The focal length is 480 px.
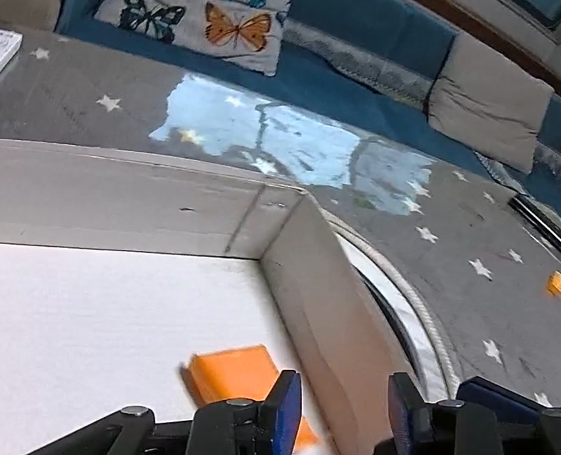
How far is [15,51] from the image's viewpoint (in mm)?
400

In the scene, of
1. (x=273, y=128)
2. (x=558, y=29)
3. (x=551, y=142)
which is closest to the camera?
(x=273, y=128)

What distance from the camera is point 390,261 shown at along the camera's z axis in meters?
0.416

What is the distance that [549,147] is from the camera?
2.180 metres

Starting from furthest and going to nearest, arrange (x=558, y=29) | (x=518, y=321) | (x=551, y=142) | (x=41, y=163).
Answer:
(x=558, y=29)
(x=551, y=142)
(x=518, y=321)
(x=41, y=163)

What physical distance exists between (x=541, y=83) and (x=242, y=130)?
79.63 inches

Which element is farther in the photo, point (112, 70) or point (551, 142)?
point (551, 142)

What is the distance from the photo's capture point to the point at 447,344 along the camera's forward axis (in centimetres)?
36.4

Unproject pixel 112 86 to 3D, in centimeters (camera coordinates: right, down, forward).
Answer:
(-16.6, -13.9, 43.7)

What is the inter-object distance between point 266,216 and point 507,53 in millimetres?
2507

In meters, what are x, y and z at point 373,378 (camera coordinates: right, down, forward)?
(0.048, 0.080, 0.241)

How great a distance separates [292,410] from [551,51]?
3.219 m

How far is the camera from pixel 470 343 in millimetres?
377

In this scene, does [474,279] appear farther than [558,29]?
No

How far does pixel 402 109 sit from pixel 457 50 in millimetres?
376

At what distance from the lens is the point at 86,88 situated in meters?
0.415

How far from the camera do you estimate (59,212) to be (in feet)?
0.829

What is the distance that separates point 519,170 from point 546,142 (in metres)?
0.387

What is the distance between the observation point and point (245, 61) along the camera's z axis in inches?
57.40

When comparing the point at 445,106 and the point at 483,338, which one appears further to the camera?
the point at 445,106

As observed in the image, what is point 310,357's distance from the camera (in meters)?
0.284

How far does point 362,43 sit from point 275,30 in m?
0.482

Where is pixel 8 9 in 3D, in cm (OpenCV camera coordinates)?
(-66.8, -52.9, 93.6)
